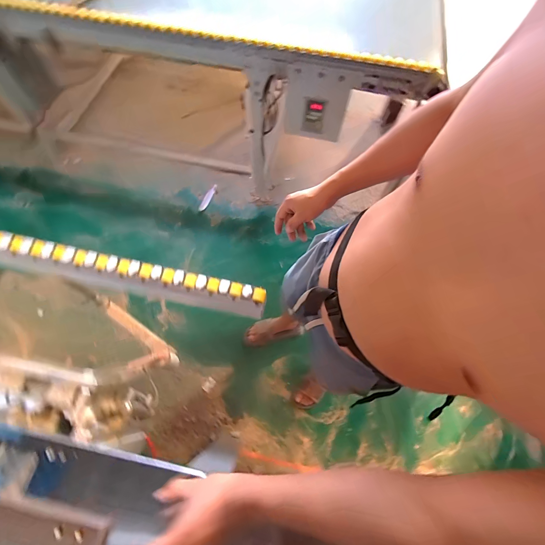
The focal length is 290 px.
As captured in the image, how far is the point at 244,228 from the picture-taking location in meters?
1.68

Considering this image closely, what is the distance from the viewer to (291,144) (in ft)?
6.61

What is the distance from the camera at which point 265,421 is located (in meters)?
1.31

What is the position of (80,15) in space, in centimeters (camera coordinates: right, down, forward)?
(-67.2, -90.1, 100.7)

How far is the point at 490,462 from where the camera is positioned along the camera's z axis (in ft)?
3.91

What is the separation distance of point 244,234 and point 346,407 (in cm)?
104.4

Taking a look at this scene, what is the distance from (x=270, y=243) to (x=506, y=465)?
4.774 feet

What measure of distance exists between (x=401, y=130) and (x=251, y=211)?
1.30 metres

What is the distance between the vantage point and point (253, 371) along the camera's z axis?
1439 mm

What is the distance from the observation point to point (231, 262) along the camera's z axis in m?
1.64

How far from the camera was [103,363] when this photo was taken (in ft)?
4.42

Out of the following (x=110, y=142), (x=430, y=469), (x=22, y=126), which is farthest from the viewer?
(x=22, y=126)

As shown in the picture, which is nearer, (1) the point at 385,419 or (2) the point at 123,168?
(1) the point at 385,419

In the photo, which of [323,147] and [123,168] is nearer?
[123,168]

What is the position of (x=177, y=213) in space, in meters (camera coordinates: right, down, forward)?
(-0.557, -0.347, 1.694)

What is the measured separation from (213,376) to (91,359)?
0.56m

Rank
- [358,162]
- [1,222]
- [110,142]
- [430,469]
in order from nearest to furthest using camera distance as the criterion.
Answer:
1. [358,162]
2. [430,469]
3. [1,222]
4. [110,142]

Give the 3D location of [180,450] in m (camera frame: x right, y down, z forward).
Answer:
(-0.395, 0.763, 1.233)

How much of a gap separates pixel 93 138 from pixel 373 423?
2153mm

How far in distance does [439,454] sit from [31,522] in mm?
1421

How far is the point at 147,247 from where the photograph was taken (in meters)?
1.68

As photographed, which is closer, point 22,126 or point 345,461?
point 345,461

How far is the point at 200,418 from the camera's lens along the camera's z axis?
1.31m
